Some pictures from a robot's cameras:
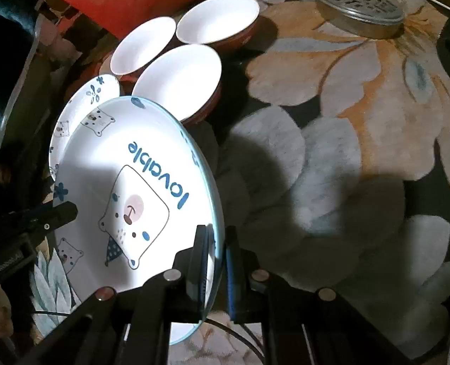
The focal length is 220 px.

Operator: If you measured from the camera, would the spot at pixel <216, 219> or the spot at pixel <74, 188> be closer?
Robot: The spot at pixel <216, 219>
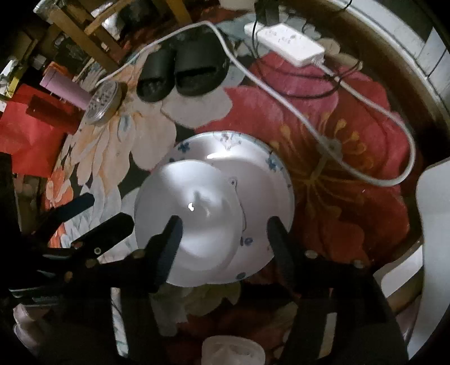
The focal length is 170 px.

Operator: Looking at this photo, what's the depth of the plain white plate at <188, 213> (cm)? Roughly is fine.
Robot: Approx. 17 centimetres
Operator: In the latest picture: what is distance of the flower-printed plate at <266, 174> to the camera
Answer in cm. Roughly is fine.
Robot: Approx. 20 centimetres
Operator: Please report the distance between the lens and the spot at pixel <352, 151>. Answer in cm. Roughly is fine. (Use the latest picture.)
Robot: Approx. 22 centimetres
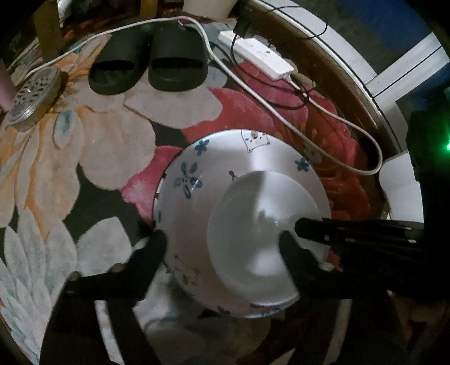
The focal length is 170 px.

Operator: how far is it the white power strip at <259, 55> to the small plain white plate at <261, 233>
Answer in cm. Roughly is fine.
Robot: Approx. 35 centimetres
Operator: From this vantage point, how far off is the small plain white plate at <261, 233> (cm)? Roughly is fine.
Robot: Approx. 15 centimetres
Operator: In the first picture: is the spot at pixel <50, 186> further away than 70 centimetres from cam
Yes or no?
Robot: No
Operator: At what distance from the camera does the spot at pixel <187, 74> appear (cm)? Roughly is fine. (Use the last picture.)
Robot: Approx. 22 centimetres
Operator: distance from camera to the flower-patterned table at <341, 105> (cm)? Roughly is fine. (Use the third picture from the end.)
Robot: Approx. 19 centimetres
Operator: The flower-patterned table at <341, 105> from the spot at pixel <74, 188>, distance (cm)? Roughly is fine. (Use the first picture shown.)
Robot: Approx. 27 centimetres
